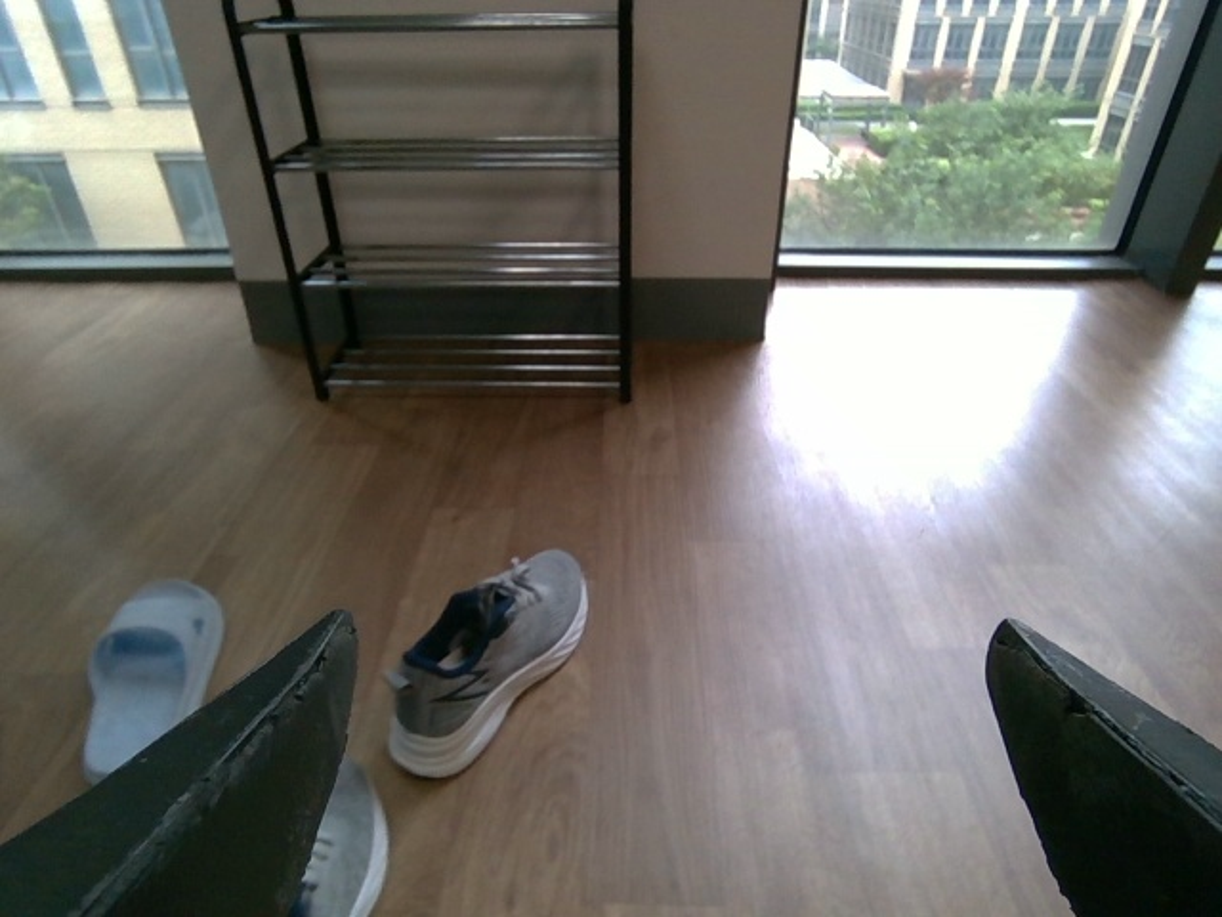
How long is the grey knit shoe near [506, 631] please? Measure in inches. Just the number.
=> 9.6
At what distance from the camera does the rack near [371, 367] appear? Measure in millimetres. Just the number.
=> 1237
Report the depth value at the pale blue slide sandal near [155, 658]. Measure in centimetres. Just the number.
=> 70.3
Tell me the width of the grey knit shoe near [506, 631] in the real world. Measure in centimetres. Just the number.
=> 9.7
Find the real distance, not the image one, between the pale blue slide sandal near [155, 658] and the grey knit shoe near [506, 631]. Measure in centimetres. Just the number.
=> 34.3
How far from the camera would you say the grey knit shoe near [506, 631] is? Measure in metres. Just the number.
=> 0.646
